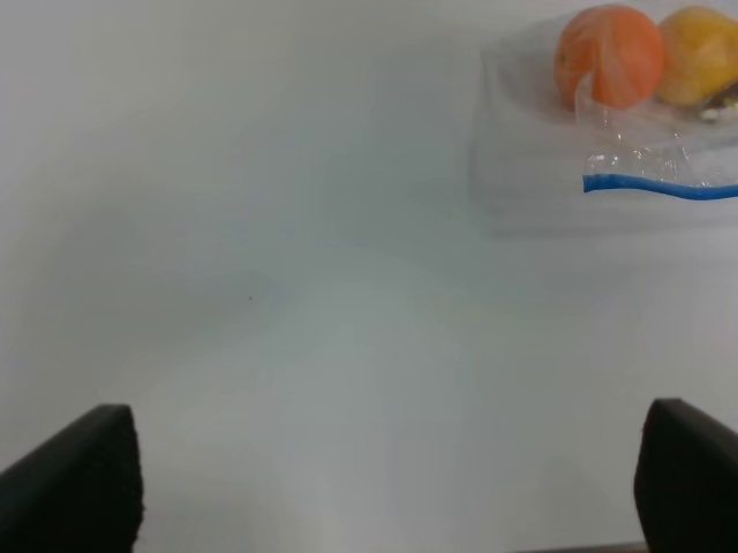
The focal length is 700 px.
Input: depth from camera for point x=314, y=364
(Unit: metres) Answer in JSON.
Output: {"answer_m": 0.44}
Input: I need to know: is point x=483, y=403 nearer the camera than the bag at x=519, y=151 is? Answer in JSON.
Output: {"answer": true}
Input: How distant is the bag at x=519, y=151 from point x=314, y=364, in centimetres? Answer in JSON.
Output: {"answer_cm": 24}
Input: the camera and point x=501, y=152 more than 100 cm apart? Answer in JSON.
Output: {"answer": false}
